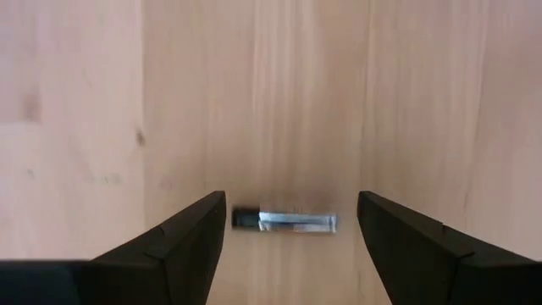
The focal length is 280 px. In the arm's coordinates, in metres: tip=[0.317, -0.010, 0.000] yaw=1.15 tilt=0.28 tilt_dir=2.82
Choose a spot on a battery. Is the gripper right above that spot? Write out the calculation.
Battery: pixel (284, 221)
Where the gripper would land: (297, 198)
Gap right in the image ≈ -0.005 m
Gap up in the image ≈ -0.010 m
Image right, in the arm's axes = (cos(yaw), sin(yaw)) = (cos(1.15), sin(1.15)) = (0.408, 0.913)
Image up, in the arm's axes = (-sin(yaw), cos(yaw)) = (-0.913, 0.408)
Move = gap right × image right + gap up × image up = -0.005 × (0.408, 0.913) + (-0.010) × (-0.913, 0.408) = (0.007, -0.009) m
Target = tip + move = (0.317, -0.010) + (0.007, -0.009) = (0.324, -0.019) m
Length of the move = √(0.007² + (-0.009)²) = 0.011 m
Lined up (within 0.02 m)? 0.011 < 0.02, so yes
